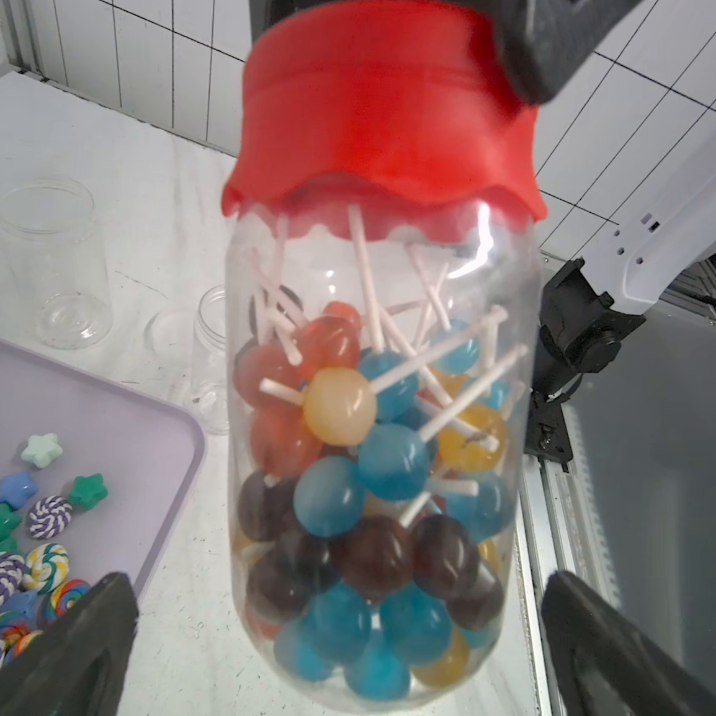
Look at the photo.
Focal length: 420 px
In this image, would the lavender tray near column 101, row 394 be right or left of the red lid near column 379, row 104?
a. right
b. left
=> b
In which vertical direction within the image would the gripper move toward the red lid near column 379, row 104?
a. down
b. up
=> b
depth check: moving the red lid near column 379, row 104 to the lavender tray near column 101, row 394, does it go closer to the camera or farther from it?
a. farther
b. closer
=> a
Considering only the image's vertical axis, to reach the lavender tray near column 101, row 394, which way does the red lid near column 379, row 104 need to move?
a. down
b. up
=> a
